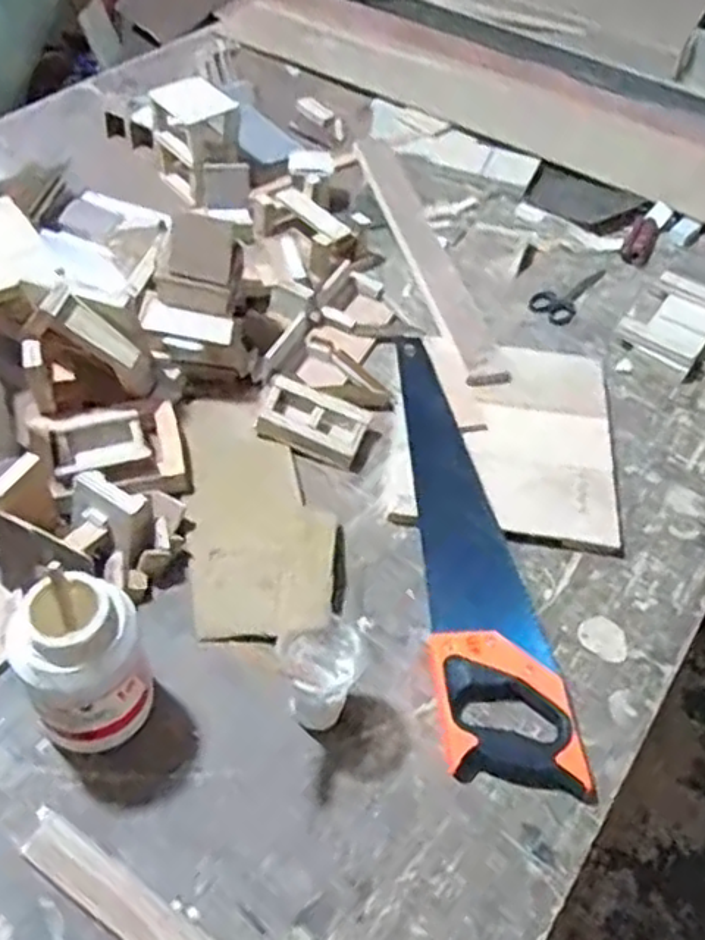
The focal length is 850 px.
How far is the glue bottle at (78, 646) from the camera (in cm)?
66.7
